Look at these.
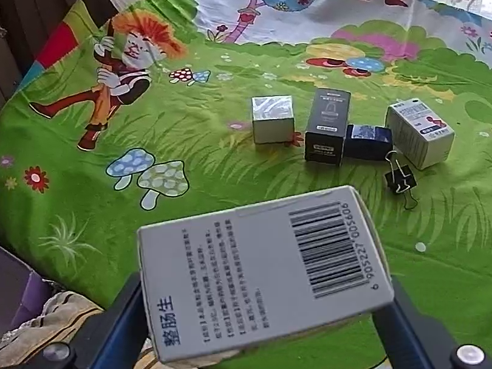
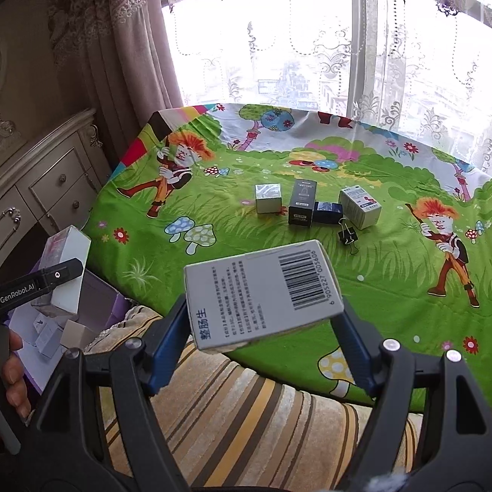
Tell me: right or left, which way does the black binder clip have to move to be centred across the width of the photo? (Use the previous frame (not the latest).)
left
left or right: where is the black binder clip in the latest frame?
right
